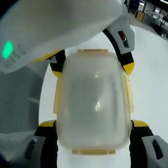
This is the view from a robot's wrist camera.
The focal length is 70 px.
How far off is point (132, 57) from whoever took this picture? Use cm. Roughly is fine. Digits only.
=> 8
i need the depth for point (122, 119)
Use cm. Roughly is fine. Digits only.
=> 9
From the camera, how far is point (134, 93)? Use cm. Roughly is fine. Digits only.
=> 16
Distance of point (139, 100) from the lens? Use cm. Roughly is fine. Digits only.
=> 15
